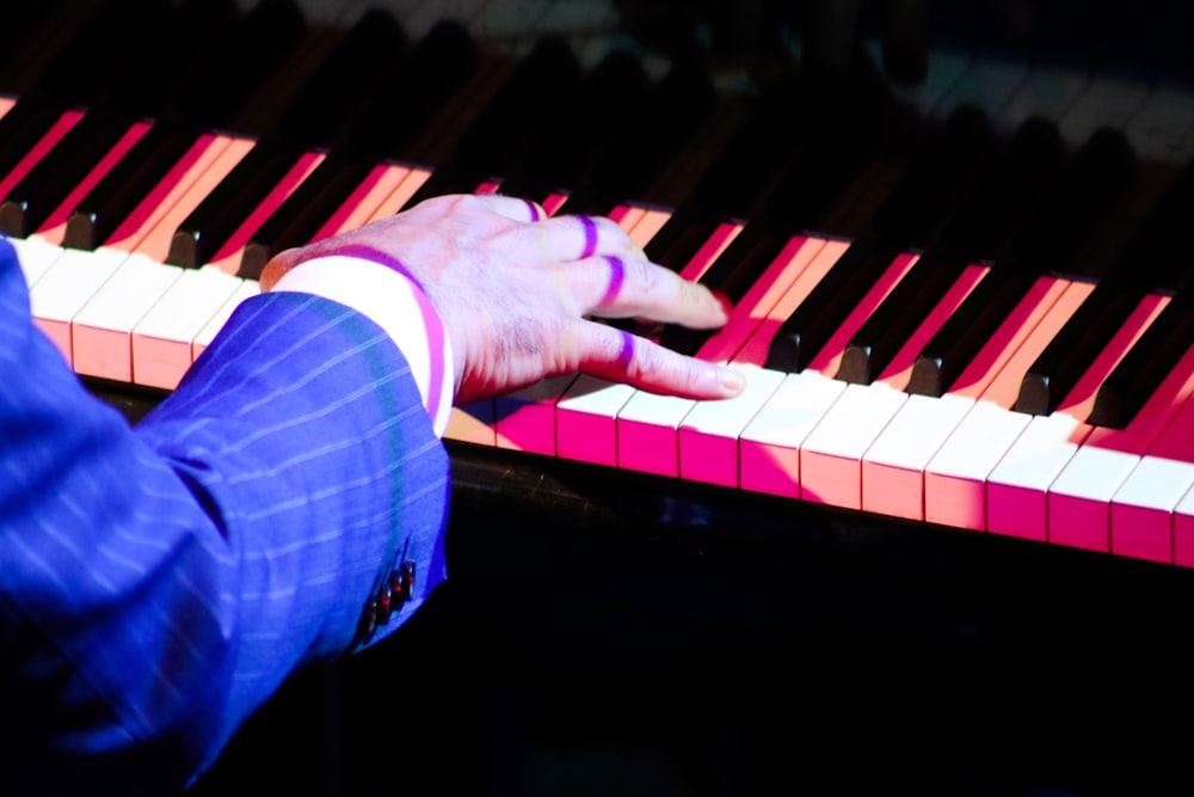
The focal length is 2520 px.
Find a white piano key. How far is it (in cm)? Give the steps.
Location: (1056, 440)
Opposite edges: (996, 531), (1151, 296)
Apparent span = sqrt((1151 - 996)**2 + (531 - 296)**2) = 282 px
Physical span ~ 10.3 cm
Distance from the camera = focal length * physical span / apparent span = 2520 * 10.3 / 282 = 92.0 cm
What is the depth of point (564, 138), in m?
1.071
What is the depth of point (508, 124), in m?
1.080
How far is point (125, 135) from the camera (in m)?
1.145
